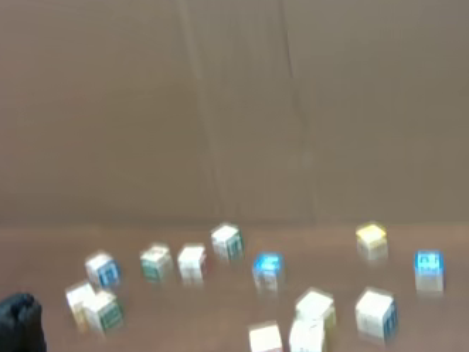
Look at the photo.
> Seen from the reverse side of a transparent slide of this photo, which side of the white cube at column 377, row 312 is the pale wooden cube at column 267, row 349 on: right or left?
right
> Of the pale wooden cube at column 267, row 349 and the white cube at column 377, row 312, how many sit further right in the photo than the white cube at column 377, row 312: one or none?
none
